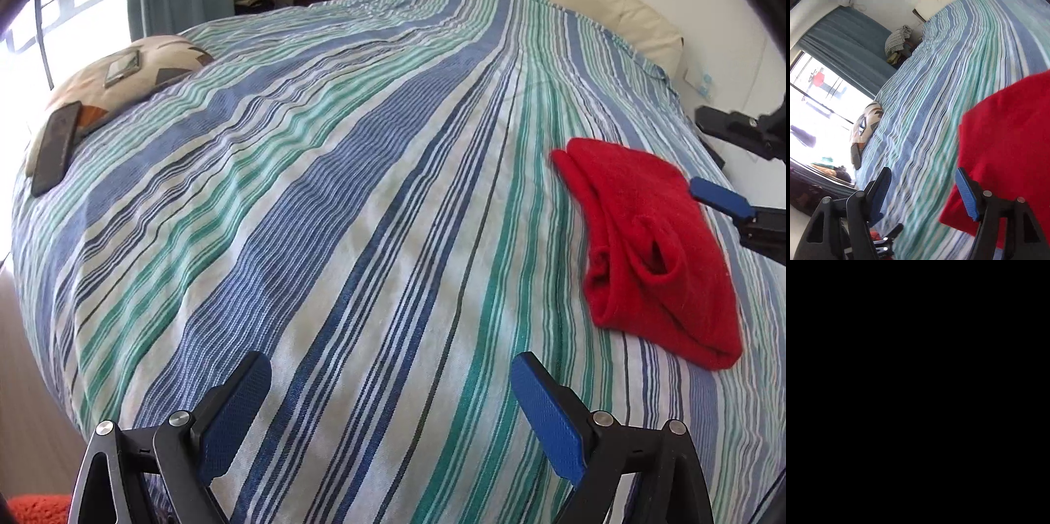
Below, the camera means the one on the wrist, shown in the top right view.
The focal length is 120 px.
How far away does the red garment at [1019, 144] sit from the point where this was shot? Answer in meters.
0.125 m
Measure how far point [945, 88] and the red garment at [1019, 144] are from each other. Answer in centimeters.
26.3 cm
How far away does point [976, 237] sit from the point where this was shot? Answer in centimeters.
3.9 cm
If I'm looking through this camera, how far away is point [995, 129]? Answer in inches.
6.3 in
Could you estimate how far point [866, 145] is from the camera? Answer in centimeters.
64.9 cm
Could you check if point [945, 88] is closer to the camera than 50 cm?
yes
